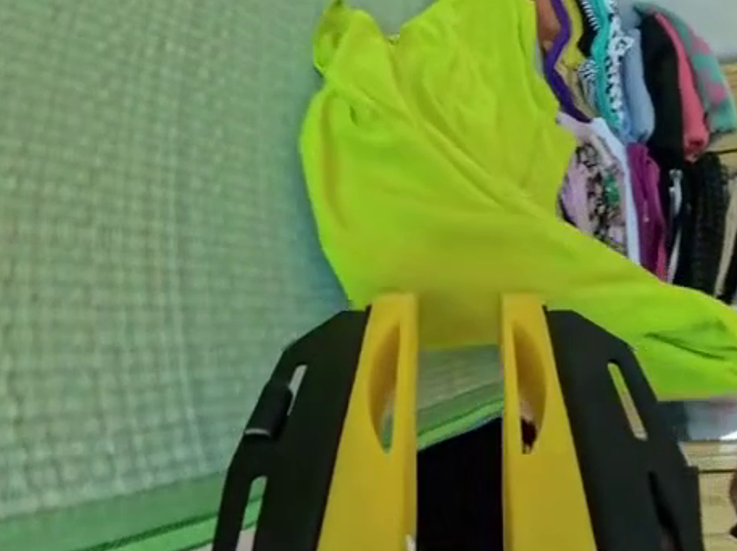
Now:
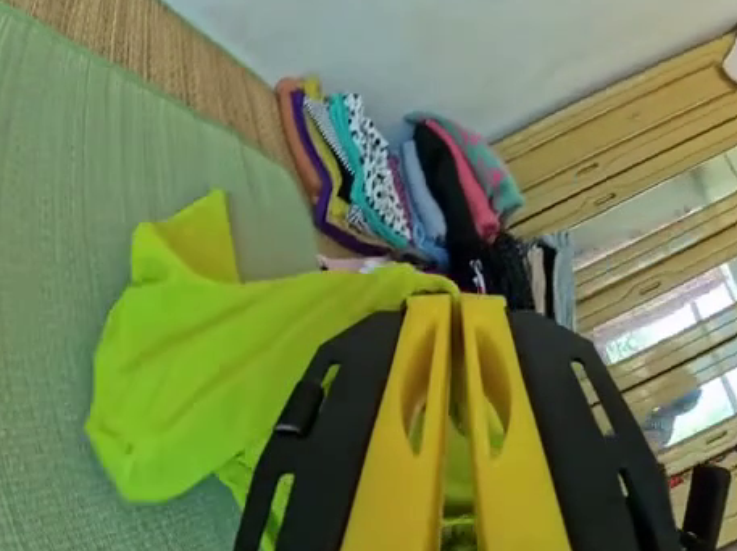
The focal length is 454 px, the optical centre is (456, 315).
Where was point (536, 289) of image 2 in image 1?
[730, 220]
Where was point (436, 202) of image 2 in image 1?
[650, 98]
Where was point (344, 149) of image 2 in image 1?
[590, 2]
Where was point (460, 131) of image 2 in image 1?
[691, 36]
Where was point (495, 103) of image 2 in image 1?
[729, 22]
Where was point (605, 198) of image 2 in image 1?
out of view
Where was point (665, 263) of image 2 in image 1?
out of view
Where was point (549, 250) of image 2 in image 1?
out of view
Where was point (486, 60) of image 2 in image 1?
out of view
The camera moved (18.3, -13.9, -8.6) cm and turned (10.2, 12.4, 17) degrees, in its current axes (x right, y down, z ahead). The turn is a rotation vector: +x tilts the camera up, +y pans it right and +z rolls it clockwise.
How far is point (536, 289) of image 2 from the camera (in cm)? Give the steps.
In image 1: (730, 220)
Lens distortion: too large to triangulate
Depth ≈ 139.1 cm
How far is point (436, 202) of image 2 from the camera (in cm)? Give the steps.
In image 1: (650, 98)
Lens distortion: too large to triangulate
Depth ≈ 143.2 cm
